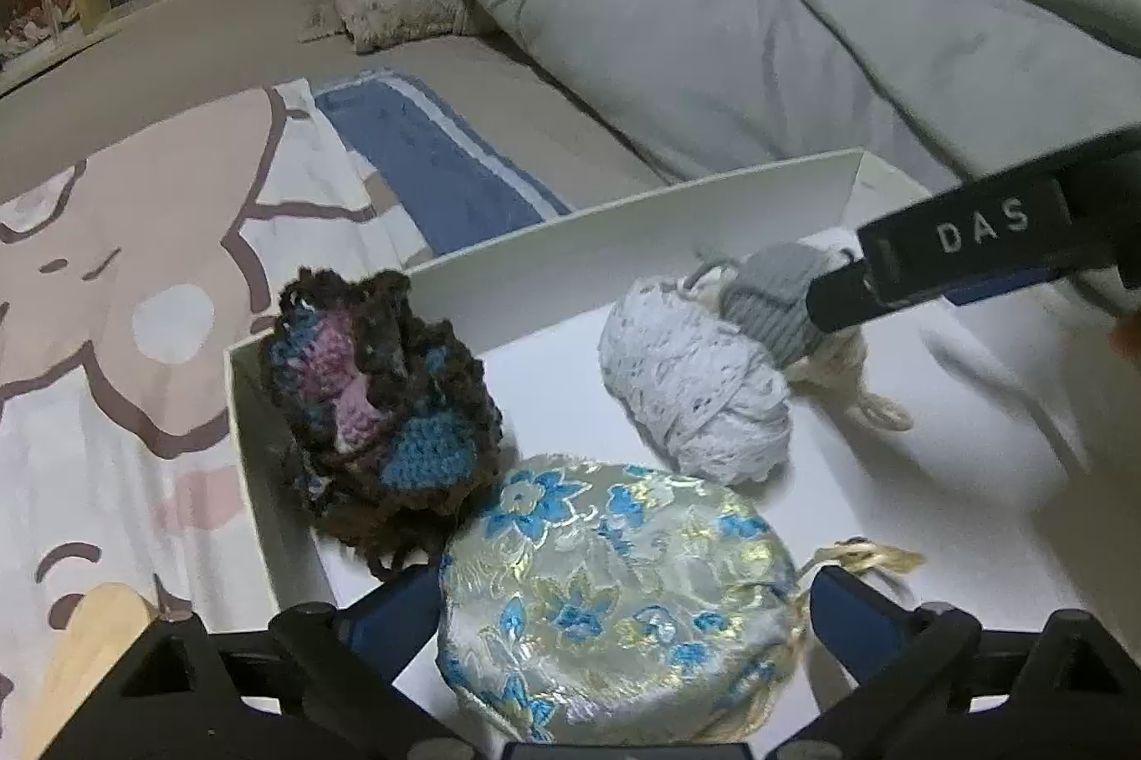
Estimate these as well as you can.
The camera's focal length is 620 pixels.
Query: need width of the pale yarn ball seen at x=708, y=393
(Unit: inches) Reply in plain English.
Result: 1.8 inches
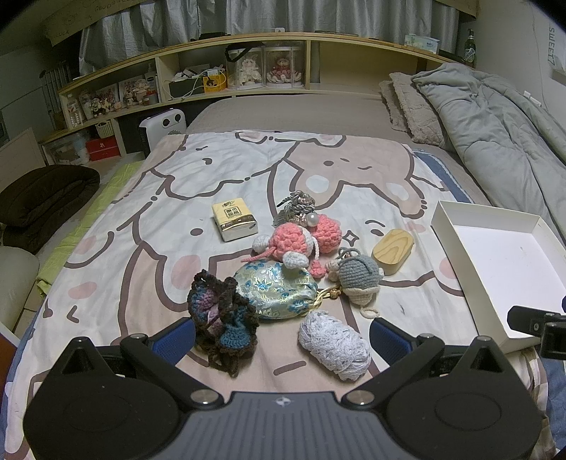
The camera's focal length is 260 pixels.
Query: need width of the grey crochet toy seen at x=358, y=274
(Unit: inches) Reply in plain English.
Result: 2.5 inches
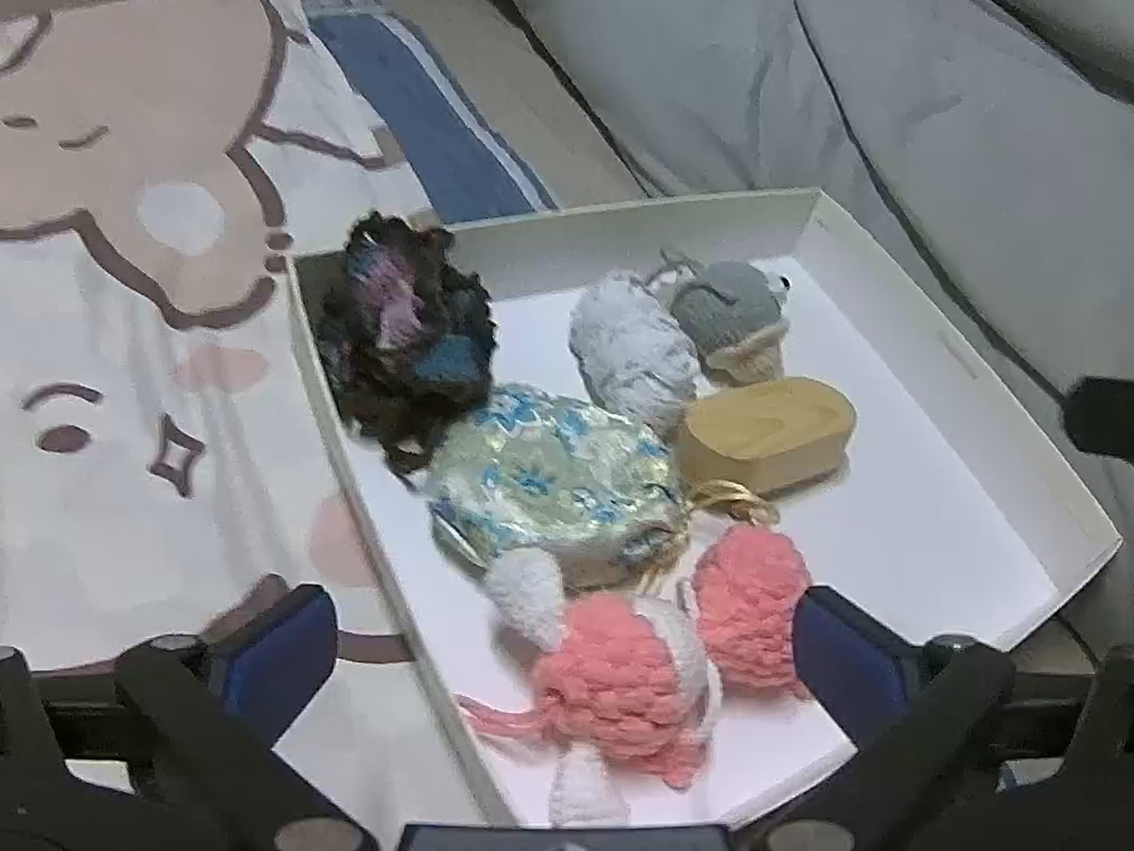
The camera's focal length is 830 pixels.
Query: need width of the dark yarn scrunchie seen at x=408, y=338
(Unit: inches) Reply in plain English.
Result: 2.9 inches
